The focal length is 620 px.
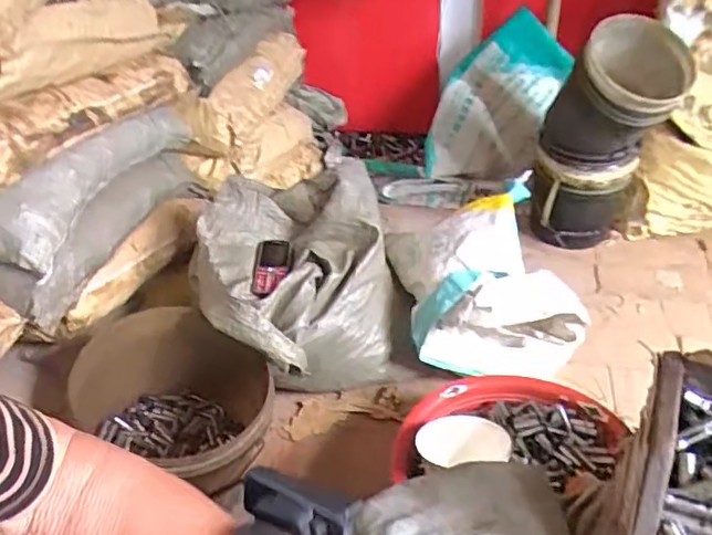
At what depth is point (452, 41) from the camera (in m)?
2.31

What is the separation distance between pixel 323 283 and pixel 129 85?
1.440 ft

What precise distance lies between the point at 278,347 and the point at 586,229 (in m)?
0.94

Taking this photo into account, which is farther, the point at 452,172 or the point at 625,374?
the point at 452,172

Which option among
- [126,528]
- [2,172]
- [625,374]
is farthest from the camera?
[625,374]

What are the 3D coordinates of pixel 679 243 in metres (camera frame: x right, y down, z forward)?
(0.791, -0.058, 1.514)

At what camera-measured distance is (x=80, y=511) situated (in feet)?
1.16

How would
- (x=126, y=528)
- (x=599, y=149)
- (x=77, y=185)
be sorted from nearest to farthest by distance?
(x=126, y=528) → (x=77, y=185) → (x=599, y=149)

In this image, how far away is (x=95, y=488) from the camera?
36.2 centimetres

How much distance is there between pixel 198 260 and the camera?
3.127 ft

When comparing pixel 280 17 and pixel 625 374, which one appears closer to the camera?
pixel 625 374

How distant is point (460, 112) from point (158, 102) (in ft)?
2.65

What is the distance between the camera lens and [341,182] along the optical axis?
997mm

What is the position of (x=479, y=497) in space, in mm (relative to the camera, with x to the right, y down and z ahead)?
(95, 178, 477)

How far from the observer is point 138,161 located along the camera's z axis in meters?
1.07

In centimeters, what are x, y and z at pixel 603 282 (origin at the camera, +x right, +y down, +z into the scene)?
(55.5, 3.4, 139.0)

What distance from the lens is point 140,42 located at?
3.138ft

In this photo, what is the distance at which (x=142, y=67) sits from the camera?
40.42 inches

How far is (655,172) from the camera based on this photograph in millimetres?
1442

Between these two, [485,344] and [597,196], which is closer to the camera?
[485,344]

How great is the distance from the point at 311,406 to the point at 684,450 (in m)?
0.75

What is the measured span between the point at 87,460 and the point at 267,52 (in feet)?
3.81

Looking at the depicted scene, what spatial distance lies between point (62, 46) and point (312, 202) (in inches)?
16.68
